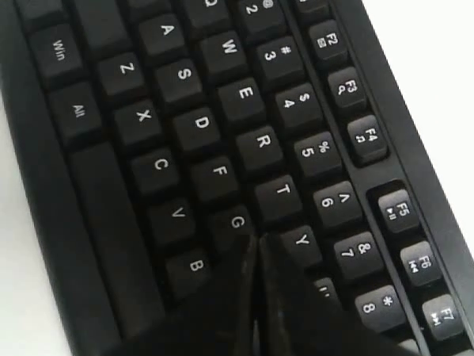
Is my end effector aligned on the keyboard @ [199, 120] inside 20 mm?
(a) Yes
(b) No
(b) No

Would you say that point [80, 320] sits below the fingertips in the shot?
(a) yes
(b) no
(a) yes

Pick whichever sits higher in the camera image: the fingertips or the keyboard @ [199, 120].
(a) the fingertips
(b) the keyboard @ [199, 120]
(b) the keyboard @ [199, 120]

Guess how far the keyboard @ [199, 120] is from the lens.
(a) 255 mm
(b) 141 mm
(b) 141 mm

